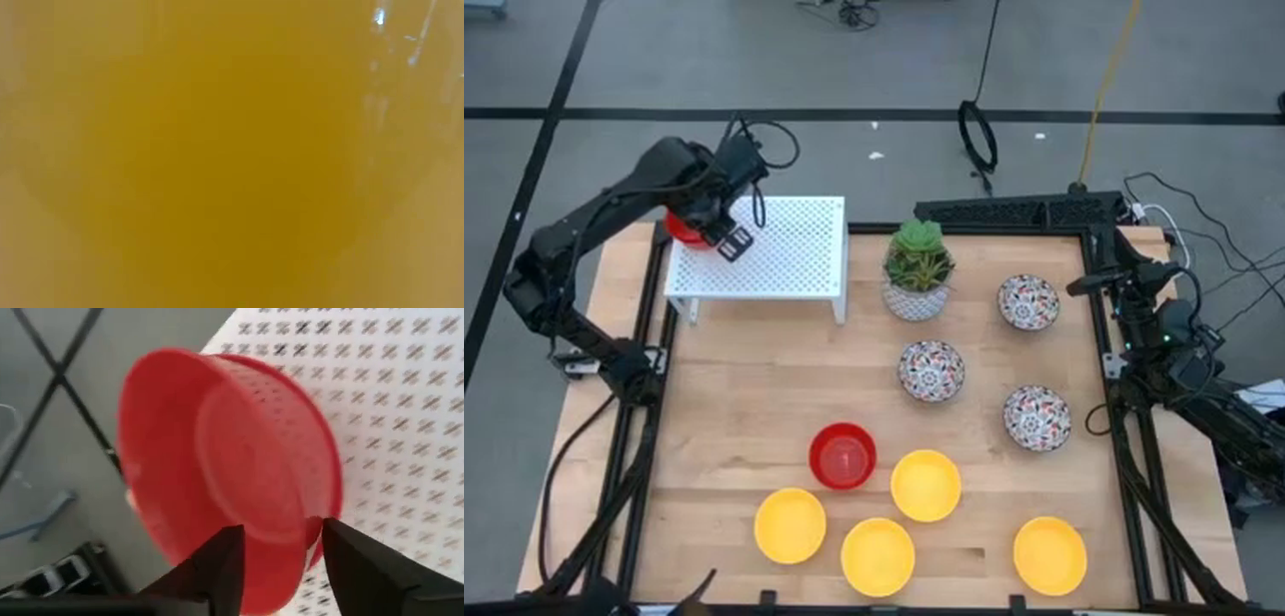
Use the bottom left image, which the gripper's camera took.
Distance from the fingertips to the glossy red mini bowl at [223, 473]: 72 millimeters.
